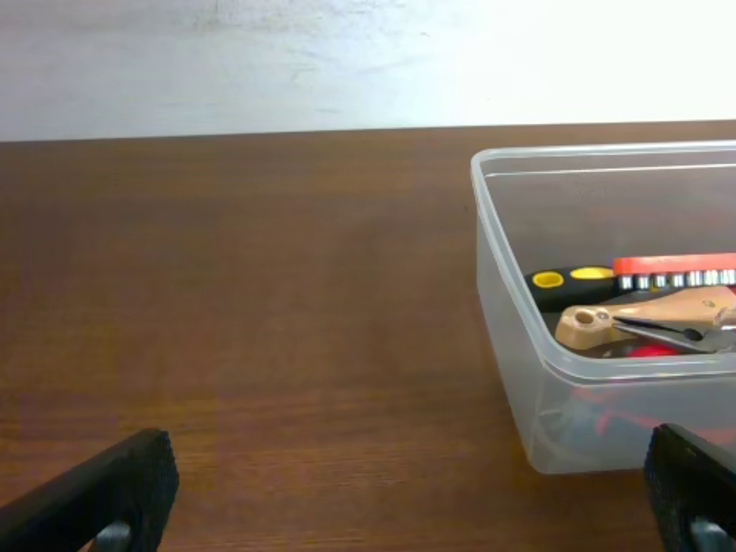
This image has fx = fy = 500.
estimated depth of the container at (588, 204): 344 millimetres
sideways alignment to the container: right by 120 millimetres
